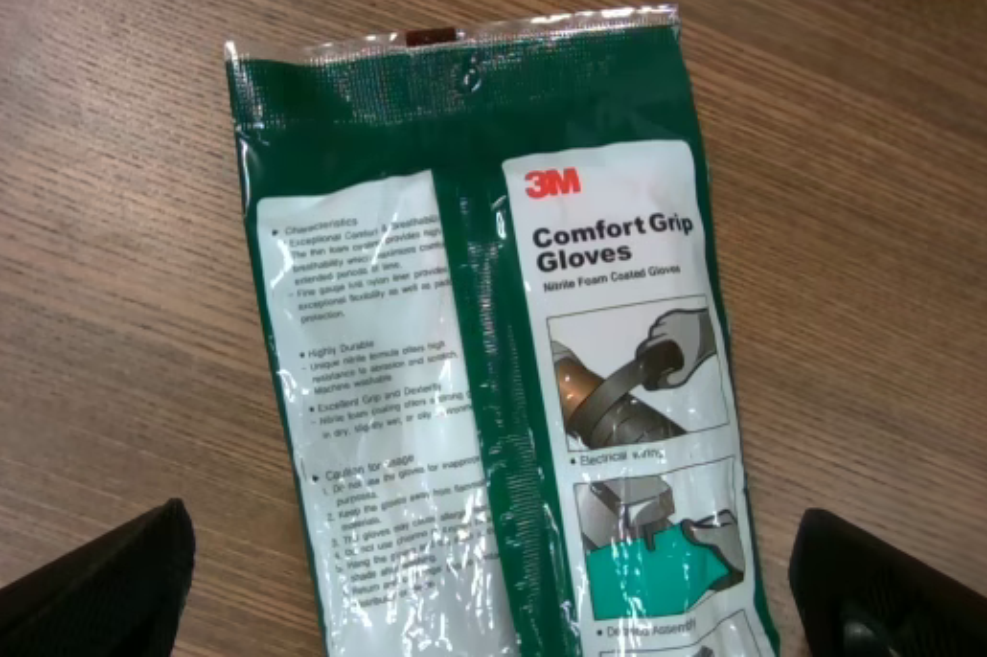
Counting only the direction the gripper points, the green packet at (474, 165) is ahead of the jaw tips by 10.9 centimetres.
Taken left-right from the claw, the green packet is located 0.6 centimetres left.
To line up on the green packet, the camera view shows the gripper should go up.
